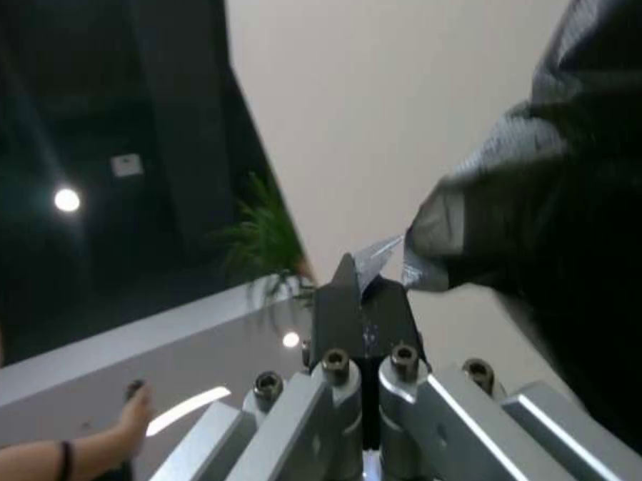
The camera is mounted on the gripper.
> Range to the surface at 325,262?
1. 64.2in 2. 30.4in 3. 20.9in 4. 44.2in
2.
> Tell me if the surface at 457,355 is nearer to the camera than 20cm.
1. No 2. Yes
1.
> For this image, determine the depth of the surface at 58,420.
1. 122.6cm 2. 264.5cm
2.
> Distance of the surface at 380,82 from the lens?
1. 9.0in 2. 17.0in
2.
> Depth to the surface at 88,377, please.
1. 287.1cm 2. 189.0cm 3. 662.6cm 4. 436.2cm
1.
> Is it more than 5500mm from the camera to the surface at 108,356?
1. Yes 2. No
2.
